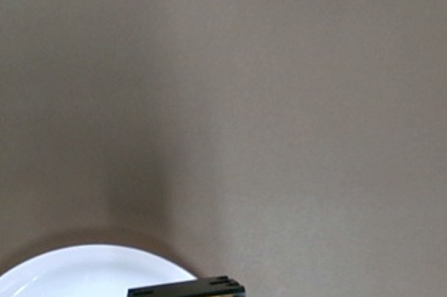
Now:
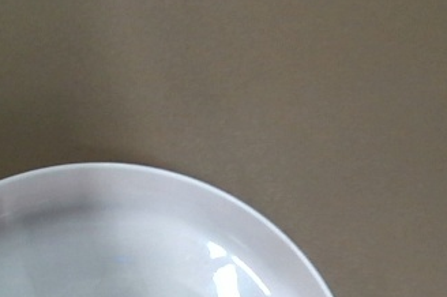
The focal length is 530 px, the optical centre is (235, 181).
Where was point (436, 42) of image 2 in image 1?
[362, 183]
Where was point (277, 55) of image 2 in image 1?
[251, 178]
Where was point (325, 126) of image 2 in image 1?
[274, 228]
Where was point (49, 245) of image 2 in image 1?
[91, 278]
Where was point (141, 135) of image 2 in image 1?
[156, 218]
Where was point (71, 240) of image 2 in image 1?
[104, 277]
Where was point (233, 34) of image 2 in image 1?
[225, 162]
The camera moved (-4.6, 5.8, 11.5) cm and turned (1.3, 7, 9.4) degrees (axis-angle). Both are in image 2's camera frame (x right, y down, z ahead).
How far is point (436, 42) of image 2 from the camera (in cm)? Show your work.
Match in image 1: (362, 183)
Lens distortion: small
Without the rotation = (362, 183) rotated by (-1.3, -7, -9.4) degrees = (295, 180)
Parallax in x = 295 - 436 = -141 px
Pixels from centre = 295 - 235 = 60 px
Depth = (focal length · move right - pixels from centre · move ahead) / parallax = (530 · (-4.6) - 60 · 11.5) / (-141) = (-2438 - 690) / (-141) = -3128 / (-141) = 22.2 cm
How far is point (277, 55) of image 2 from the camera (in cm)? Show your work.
Match in image 1: (251, 178)
Lens distortion: small
Without the rotation = (251, 178) rotated by (-1.3, -7, -9.4) degrees = (187, 193)
Parallax in y = 193 - 55 = 138 px
Pixels from centre = 193 - 181 = 12 px
Depth = (focal length · move down - pixels from centre · move ahead) / parallax = (530 · 5.8 - 12 · 11.5) / 138 = (3074 - 138) / 138 = 2936 / 138 = 21.3 cm
